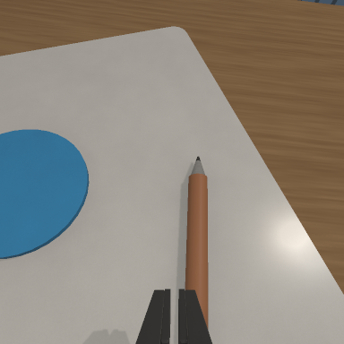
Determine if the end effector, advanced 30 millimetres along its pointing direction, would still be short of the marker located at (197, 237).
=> Yes
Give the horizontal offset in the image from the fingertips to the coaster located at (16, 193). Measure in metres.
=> Left by 0.096 metres
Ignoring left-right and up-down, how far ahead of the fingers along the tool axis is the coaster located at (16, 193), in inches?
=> Approximately 2.5 inches
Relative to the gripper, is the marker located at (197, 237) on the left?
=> No
